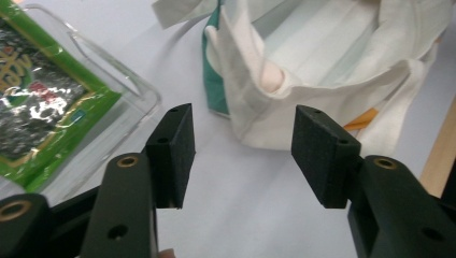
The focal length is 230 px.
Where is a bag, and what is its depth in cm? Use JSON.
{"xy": [336, 56], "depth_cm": 28.6}
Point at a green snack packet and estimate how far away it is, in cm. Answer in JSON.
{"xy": [56, 100], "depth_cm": 19.9}
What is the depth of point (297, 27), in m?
0.306
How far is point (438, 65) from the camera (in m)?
0.293
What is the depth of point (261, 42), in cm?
21.5
